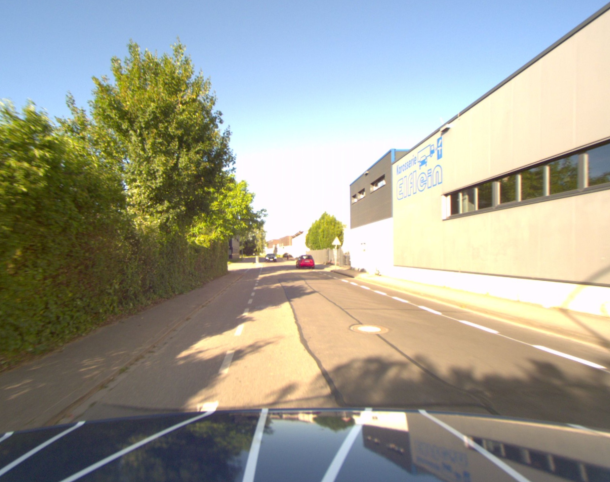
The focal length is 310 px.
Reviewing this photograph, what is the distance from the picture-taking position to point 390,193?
21.2 metres

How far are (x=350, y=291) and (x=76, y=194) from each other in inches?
456

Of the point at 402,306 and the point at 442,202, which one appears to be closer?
the point at 402,306

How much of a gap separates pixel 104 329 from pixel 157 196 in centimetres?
459

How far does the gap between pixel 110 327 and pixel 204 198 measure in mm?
6800

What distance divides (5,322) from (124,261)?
3.54 m

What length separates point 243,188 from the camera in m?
25.0

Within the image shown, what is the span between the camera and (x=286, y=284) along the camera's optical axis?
17886mm

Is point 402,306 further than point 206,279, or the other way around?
point 206,279

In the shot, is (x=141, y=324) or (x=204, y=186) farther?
(x=204, y=186)

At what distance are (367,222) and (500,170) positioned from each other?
46.6 ft

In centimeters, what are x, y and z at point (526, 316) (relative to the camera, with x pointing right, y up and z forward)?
(615, -216, 951)

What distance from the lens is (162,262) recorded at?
10248 mm

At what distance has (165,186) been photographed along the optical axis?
30.8 ft

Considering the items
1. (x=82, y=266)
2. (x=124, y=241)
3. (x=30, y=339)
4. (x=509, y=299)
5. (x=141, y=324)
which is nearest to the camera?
(x=30, y=339)

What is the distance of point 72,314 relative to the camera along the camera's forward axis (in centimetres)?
528

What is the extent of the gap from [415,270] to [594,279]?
361 inches

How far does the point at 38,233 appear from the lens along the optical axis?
437 centimetres

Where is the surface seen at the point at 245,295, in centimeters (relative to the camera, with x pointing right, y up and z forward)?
(-261, -232, 1258)

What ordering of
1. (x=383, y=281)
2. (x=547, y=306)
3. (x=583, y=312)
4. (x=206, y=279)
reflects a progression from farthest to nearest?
1. (x=383, y=281)
2. (x=206, y=279)
3. (x=547, y=306)
4. (x=583, y=312)

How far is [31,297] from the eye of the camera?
426 centimetres

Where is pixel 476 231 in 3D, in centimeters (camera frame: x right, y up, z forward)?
(637, 32, 1266)

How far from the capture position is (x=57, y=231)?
15.2 feet
